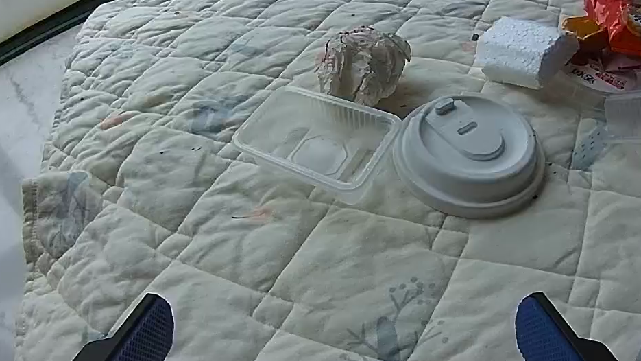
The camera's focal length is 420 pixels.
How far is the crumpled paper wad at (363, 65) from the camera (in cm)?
27.5
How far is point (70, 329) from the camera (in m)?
0.190
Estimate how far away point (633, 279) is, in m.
0.176
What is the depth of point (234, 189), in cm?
24.7
